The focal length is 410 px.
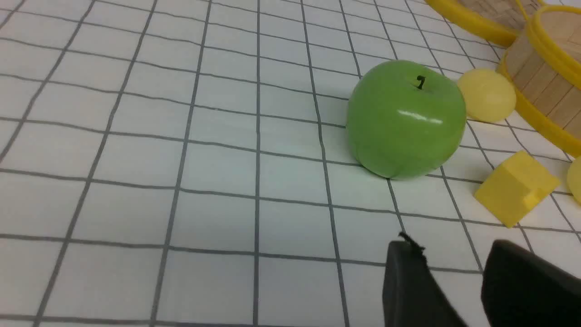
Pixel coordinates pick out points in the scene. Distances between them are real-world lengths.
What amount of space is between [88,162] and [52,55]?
104 millimetres

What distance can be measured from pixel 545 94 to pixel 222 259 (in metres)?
0.341

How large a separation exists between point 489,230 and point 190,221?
20.1cm

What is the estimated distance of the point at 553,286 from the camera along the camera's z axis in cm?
9.2

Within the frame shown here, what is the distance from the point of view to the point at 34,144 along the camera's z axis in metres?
0.231

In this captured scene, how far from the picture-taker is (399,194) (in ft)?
0.931

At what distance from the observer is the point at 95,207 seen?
0.215 meters

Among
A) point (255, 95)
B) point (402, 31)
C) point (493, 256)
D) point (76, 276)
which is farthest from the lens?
point (402, 31)

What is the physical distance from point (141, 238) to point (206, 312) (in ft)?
0.168

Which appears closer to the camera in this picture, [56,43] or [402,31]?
[56,43]

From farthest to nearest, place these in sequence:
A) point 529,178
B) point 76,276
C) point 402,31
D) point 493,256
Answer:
point 402,31
point 529,178
point 76,276
point 493,256

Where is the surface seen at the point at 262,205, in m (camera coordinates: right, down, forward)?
(-0.018, 0.022, 0.245)

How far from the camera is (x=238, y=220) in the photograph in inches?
9.21

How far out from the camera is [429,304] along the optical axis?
0.086 metres

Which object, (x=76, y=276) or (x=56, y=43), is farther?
(x=56, y=43)

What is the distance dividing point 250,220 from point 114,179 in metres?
0.079

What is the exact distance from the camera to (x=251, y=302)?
0.666 feet

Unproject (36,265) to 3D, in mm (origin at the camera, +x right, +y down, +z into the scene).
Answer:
(-116, 44, 187)

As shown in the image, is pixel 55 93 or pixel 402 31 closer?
pixel 55 93

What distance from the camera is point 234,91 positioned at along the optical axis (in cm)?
31.2

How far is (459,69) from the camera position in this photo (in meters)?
0.437

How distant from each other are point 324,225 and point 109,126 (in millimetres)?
146

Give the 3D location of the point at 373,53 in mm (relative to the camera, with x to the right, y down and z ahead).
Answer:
(82, -115, 412)
